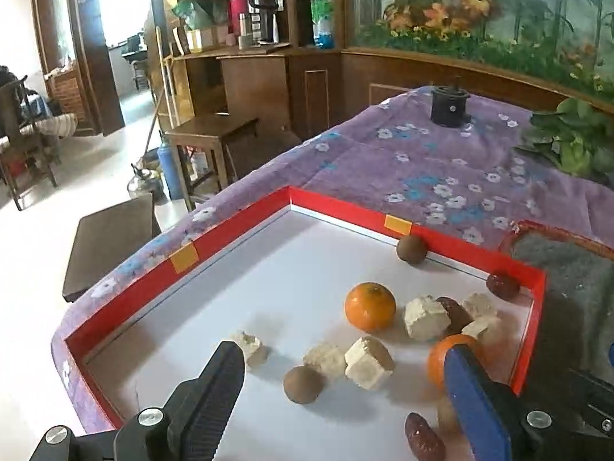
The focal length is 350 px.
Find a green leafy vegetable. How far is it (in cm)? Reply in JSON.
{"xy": [572, 142], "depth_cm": 40.7}
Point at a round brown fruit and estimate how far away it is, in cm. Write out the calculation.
Pixel: (302, 384)
Edges: (287, 372), (318, 397)
Size in pixels = √((318 - 287)² + (397 - 372)²) = 40 px
True size ≈ 2.2 cm
Depth = focal length · true size / size in pixels = 350 · 2.2 / 40 = 19.3 cm
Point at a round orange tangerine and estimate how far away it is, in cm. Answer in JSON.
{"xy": [370, 306], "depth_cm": 21.8}
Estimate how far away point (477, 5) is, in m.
0.996
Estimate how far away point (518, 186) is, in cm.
40.3
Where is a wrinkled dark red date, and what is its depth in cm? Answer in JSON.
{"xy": [423, 439], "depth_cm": 16.1}
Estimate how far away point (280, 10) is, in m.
1.423
